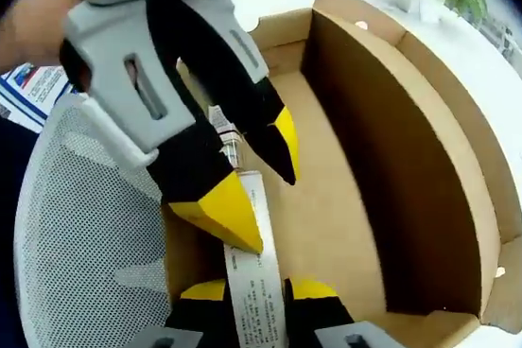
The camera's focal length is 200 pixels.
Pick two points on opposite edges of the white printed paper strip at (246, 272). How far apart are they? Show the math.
True size ≈ 2.7 cm
Edge pixels: (227, 276), (278, 267)
Size in pixels = √((278 - 227)² + (276 - 267)²) = 52 px
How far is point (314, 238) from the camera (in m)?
0.154
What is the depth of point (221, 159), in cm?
7.2
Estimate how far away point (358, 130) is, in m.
0.161
